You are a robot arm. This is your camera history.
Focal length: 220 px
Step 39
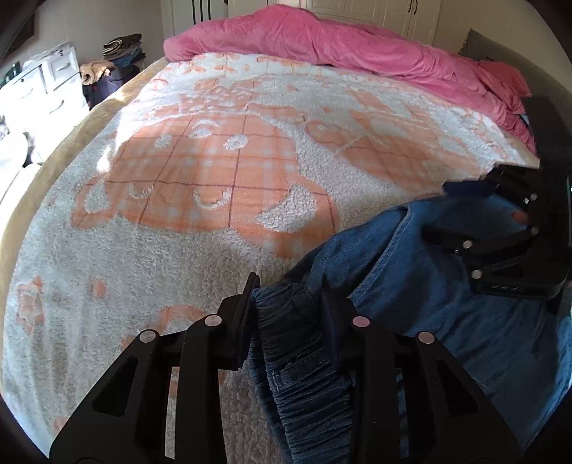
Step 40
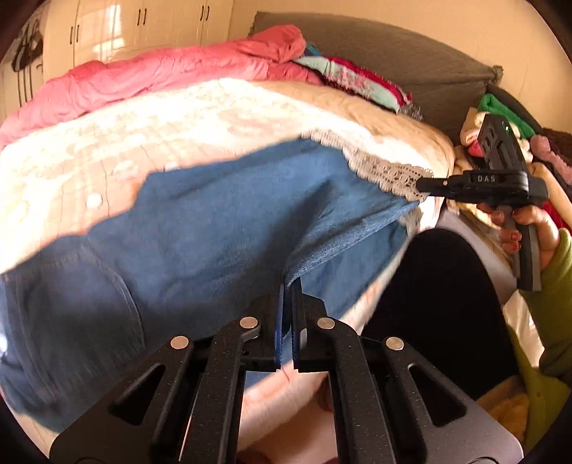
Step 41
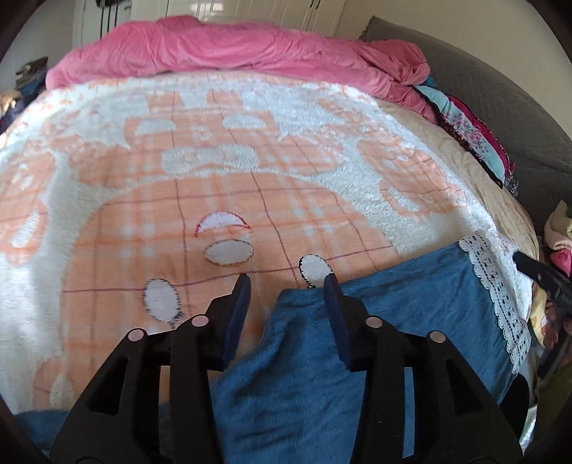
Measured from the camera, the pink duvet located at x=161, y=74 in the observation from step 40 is 562 mm away.
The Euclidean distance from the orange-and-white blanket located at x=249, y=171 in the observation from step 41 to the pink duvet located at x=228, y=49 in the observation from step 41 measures 521 mm.
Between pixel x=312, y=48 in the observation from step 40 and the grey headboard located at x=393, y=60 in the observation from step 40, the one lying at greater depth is pixel x=312, y=48 in the observation from step 40.
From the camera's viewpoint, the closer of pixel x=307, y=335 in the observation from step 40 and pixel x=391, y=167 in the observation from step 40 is pixel x=307, y=335 in the observation from step 40.
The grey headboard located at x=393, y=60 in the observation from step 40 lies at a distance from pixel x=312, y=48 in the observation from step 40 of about 613 mm.
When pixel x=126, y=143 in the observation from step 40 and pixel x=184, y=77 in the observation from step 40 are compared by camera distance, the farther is pixel x=184, y=77 in the observation from step 40.
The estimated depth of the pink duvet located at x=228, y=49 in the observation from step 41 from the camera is 456 mm.
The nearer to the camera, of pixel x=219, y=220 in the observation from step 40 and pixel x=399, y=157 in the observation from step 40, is pixel x=219, y=220 in the observation from step 40.
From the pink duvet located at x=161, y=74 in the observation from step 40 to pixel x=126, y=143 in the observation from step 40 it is 534 mm.
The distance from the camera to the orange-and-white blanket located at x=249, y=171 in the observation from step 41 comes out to 217 mm.
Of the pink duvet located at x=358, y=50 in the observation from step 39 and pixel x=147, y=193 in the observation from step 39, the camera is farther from the pink duvet located at x=358, y=50 in the observation from step 39.
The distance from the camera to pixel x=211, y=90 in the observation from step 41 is 350 mm.
